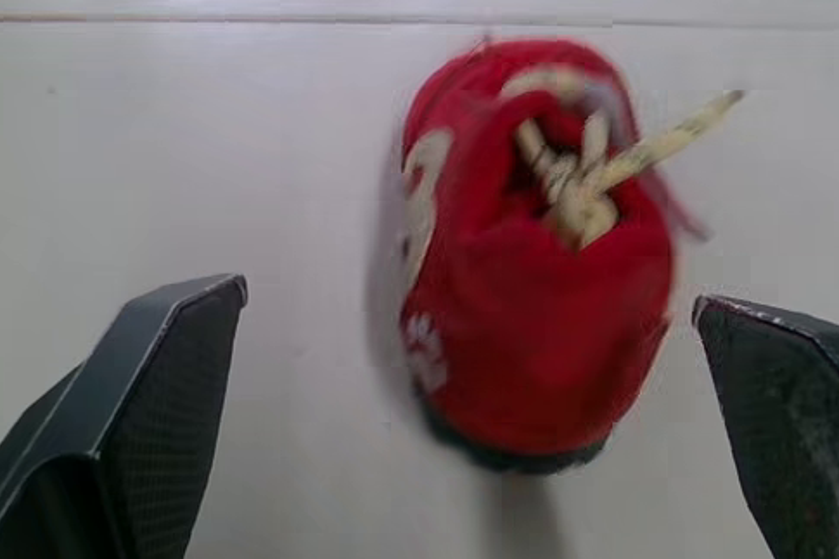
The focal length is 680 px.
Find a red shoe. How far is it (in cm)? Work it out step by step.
Pixel: (531, 334)
Endpoints: (406, 253), (671, 258)
Size in the image = √((671 − 406)² + (258 − 253)²) = 265 px
Physical size ≈ 5.0 cm
Distance from the camera = focal length × physical size ÷ size in the image = 680 × 5.0 ÷ 265 = 12.8 cm
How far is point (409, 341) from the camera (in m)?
0.144
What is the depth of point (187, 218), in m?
0.178
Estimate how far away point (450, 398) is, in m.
0.137
